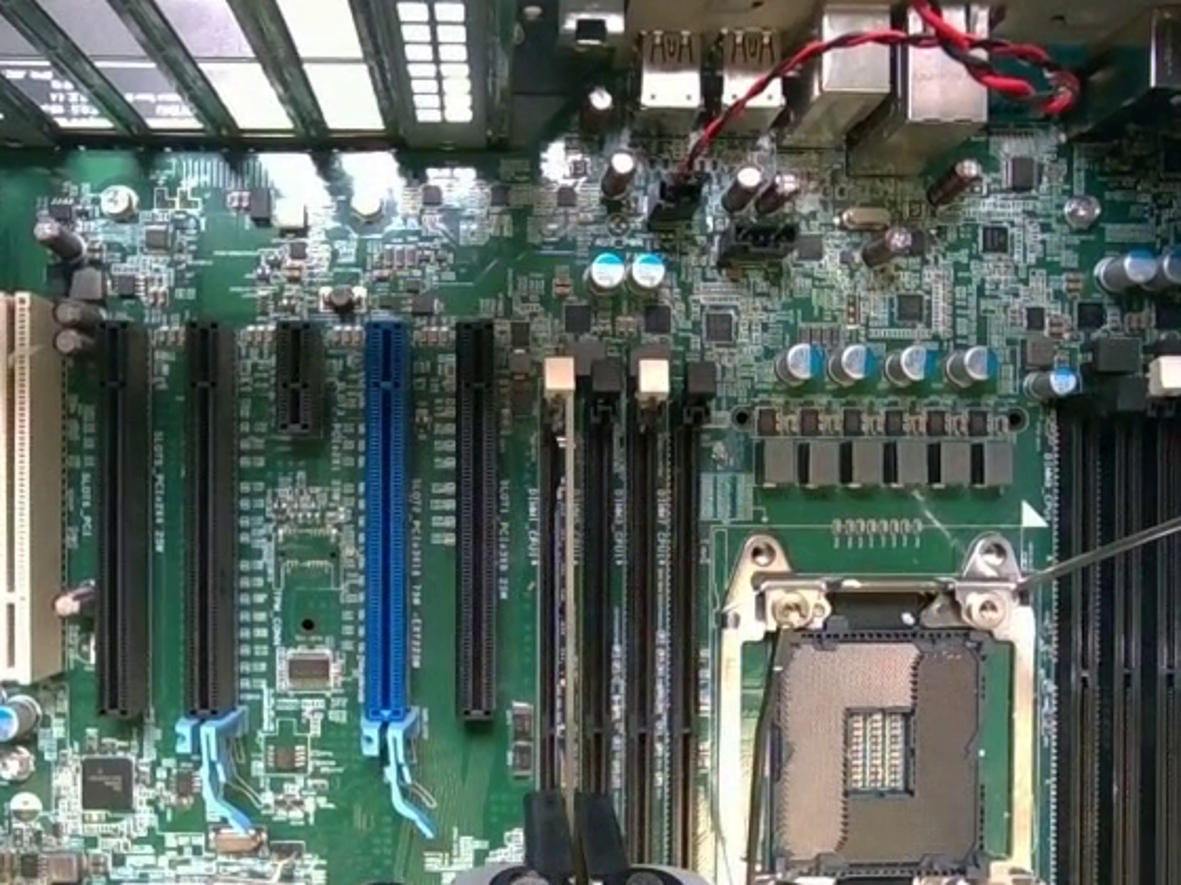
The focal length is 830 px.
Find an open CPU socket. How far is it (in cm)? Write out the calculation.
Position in the image: (882, 753)
Edge pixels: (715, 739), (1034, 739)
Apparent span = 1034 - 715 = 319 px
Physical span ~ 7.8 cm
Depth = focal length * physical span / apparent span = 830 * 7.8 / 319 = 20.3 cm
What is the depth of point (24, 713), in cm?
19.0
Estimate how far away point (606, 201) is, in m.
0.197
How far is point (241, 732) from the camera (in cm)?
19.6
